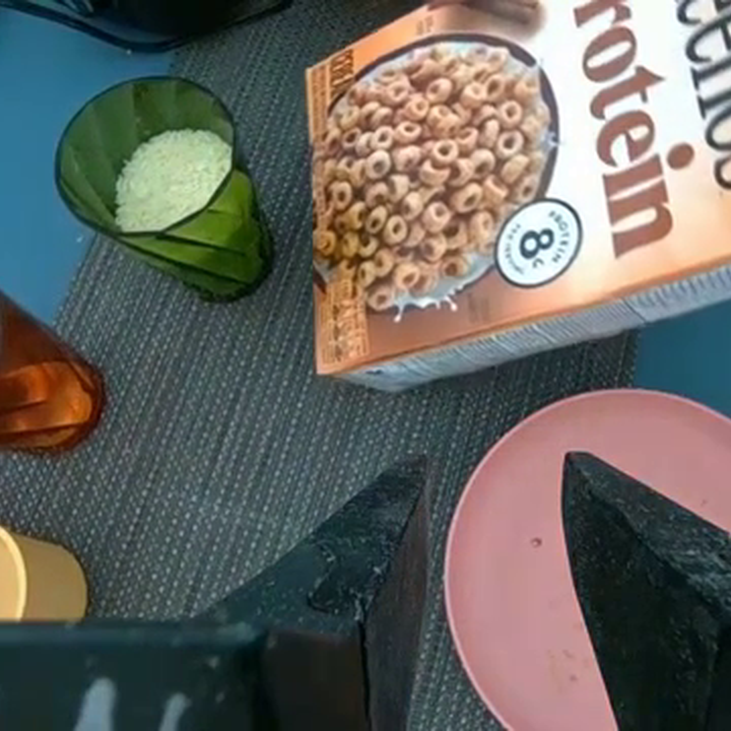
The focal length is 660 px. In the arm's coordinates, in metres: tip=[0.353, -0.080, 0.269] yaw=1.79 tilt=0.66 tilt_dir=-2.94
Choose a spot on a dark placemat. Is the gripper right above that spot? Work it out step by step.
Dark placemat: at (236, 443)
Going straight down, the gripper lands at: (464, 553)
Offset right in the picture ≈ -0.131 m
Offset up in the picture ≈ 0.063 m
Picture right, in the arm's axes = (cos(yaw), sin(yaw)) = (cos(1.79), sin(1.79)) = (-0.217, 0.976)
Picture up, in the arm's axes = (-sin(yaw), cos(yaw)) = (-0.976, -0.217)
Move = offset right * picture right + offset up * picture up = -0.131 * (-0.217, 0.976) + 0.063 * (-0.976, -0.217) = (-0.033, -0.142) m
Target = tip + move = (0.353, -0.080) + (-0.033, -0.142) = (0.320, -0.222) m
Distance to move = sqrt((-0.033)^2 + (-0.142)^2) = 0.146 m
Lined up (within 0.02 m)? 0.146 >= 0.02, so no
